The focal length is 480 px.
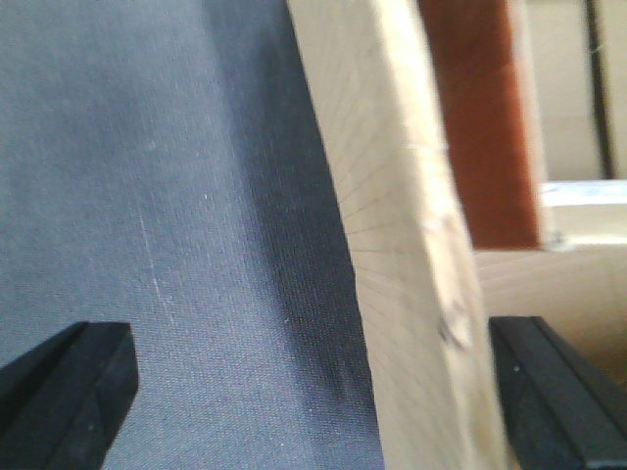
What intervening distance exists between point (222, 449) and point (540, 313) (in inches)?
7.65

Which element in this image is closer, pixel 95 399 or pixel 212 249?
pixel 95 399

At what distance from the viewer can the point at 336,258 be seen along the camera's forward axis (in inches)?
10.89

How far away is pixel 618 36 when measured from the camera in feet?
0.92

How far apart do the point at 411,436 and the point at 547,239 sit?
72mm

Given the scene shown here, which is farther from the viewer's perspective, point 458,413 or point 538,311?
point 538,311

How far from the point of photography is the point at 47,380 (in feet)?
0.28

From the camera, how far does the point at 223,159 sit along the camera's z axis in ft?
0.92

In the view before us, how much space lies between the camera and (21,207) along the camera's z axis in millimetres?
269

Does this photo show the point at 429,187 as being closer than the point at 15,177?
Yes

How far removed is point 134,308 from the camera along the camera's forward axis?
27.3cm

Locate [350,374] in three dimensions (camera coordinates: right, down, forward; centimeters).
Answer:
(2.7, 9.1, 27.3)

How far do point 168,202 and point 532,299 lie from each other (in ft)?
0.70

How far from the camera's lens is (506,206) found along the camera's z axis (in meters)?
0.15

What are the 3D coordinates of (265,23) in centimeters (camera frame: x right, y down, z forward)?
(-2.1, -11.0, 28.3)

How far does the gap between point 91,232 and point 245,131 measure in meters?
0.10

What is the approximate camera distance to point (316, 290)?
0.28 meters

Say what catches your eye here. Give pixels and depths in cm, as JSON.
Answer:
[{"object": "upright cardboard wall", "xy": [411, 293], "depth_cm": 9.5}]
